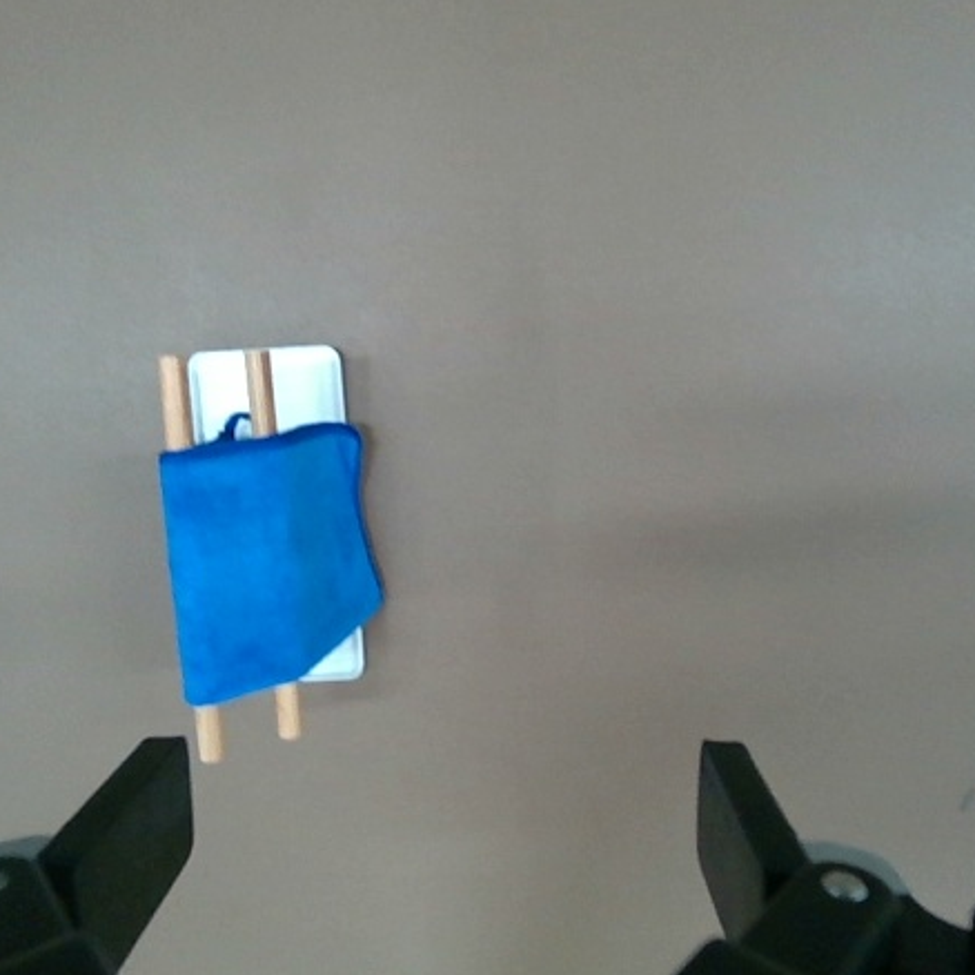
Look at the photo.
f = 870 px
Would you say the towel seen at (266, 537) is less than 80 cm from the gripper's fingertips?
Yes
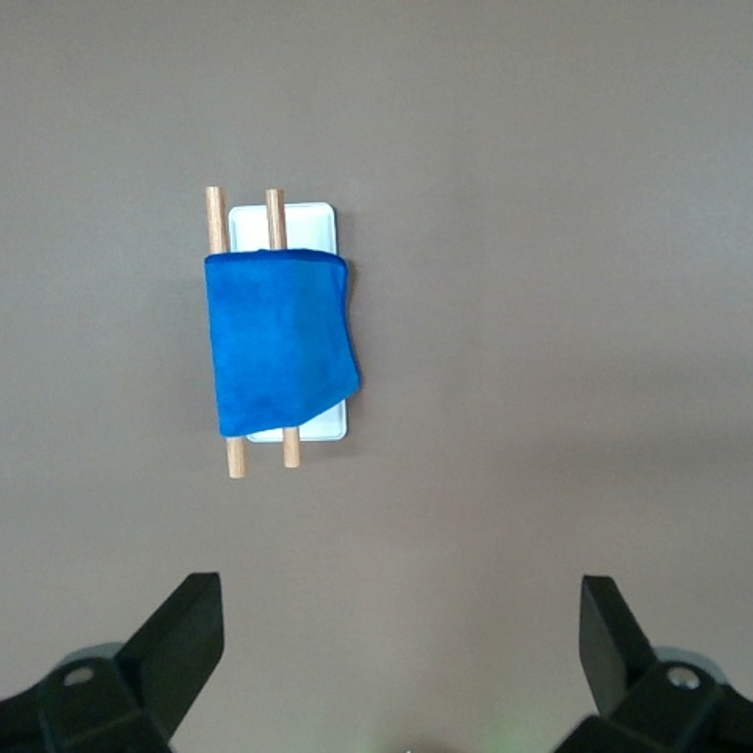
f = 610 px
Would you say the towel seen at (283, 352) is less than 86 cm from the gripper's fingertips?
Yes
